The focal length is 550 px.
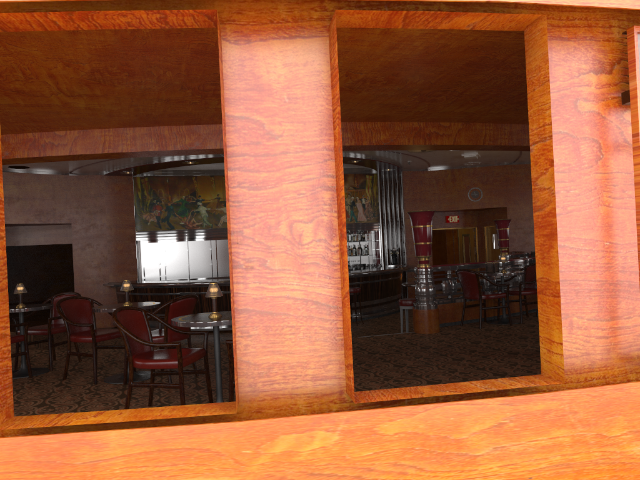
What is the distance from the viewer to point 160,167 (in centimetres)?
1220

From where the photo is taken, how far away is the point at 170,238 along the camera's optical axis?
44.4ft

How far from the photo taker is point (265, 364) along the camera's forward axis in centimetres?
214

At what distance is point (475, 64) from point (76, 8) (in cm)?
224

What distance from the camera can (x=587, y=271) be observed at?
2.37m

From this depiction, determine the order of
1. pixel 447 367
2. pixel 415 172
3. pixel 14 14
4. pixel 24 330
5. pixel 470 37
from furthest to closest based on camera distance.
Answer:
pixel 415 172 > pixel 24 330 > pixel 447 367 > pixel 470 37 > pixel 14 14

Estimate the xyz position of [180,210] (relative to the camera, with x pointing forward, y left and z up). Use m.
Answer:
(13.63, 3.42, 0.90)

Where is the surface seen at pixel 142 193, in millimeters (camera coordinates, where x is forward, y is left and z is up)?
(13404, 4285, 1312)

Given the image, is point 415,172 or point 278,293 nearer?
point 278,293

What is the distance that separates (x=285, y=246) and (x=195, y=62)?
1.49 m

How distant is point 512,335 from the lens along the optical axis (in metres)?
6.86

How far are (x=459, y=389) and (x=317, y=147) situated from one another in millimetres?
1090

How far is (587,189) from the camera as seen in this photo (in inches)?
93.4

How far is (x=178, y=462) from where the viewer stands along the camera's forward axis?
6.21 feet

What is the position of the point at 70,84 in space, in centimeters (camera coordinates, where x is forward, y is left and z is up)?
(334, 150, 99)

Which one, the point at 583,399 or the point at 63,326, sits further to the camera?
the point at 63,326

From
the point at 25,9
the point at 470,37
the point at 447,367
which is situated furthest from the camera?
the point at 447,367

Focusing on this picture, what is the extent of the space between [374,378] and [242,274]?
3.13 meters

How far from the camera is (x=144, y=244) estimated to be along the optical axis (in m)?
13.6

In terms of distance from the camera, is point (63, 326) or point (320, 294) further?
point (63, 326)

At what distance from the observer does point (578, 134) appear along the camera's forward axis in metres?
2.36

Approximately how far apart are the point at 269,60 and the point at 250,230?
66cm

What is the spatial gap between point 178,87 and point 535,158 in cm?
227
